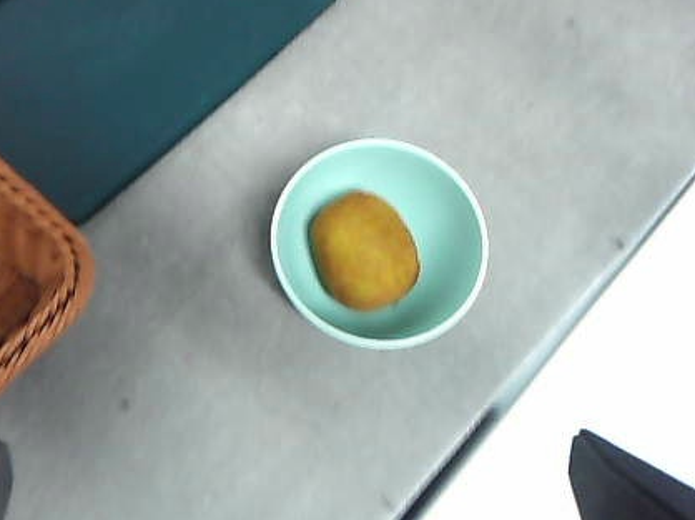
If I wanted my jaws lined up with the bowl @ (456, 216), how far would I slide sideways, in centimeters? No need to be exact. Write numbers in words.
right by nine centimetres
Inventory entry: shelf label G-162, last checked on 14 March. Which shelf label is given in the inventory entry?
The shelf label is G-162.
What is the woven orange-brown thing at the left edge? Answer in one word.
Basket
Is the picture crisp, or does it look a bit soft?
It looks a bit soft and grainy, with a blown-out white area at the lower right.
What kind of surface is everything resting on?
A gray, lightly speckled surface
you're the gripper. is the spot @ (361, 250) less than 69 centimetres from your fingertips? (Y/N)
Y
